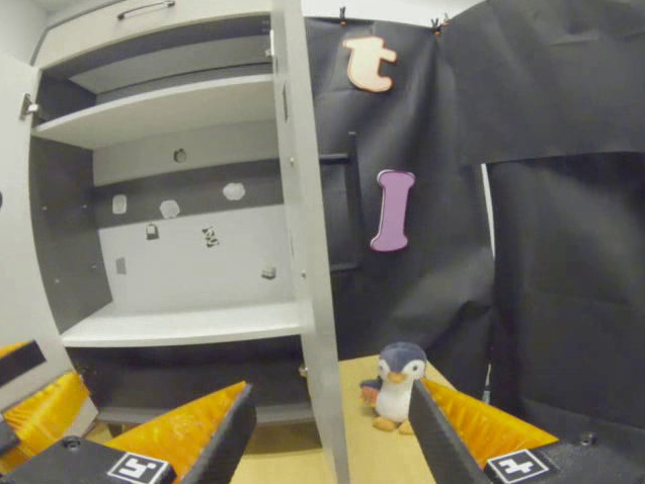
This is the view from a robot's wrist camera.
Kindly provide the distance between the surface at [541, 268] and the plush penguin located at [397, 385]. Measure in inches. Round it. I get 22 in.
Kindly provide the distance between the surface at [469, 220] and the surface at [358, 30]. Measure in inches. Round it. I get 35 in.
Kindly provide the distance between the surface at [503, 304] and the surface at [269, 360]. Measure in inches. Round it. I get 31 in.
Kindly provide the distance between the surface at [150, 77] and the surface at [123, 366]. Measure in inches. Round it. I get 33 in.
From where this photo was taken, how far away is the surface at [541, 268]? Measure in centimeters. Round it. Its depth is about 77 cm.
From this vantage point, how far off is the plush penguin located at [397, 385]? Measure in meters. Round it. The plush penguin located at [397, 385] sits about 0.59 m away.
